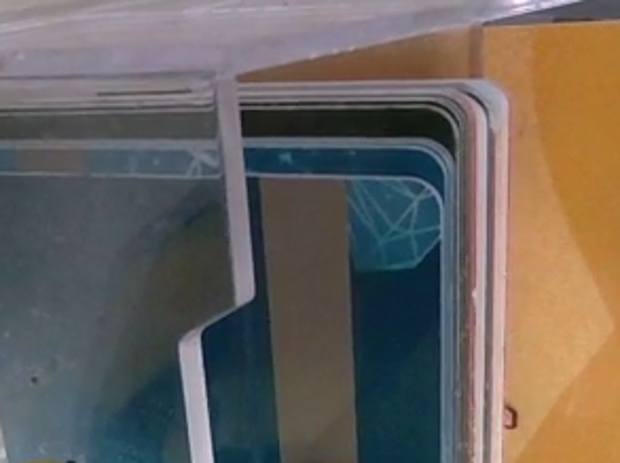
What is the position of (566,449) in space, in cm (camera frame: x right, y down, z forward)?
(3.2, 2.8, 11.3)

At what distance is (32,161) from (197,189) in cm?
1.9

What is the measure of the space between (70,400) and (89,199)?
0.024 meters

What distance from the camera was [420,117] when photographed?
8.1 cm

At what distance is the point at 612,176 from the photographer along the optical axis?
0.099 meters

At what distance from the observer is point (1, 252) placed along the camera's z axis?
3.41 inches

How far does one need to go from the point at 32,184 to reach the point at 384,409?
4.2 cm

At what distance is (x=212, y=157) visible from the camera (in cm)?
7.4

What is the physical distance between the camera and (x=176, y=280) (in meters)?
0.079

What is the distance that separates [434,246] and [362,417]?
2.0cm

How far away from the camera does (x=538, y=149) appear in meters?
0.098

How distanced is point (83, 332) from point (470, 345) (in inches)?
1.54

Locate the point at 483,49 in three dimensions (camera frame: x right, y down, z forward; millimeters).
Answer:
(19, -20, 95)

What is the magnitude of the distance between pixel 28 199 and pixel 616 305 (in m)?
0.070

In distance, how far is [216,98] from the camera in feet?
0.243

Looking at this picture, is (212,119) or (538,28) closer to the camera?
(212,119)

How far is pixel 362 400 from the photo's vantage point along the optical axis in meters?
0.087

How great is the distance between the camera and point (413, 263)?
0.267 ft

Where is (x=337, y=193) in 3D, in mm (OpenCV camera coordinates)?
(2, -4, 80)
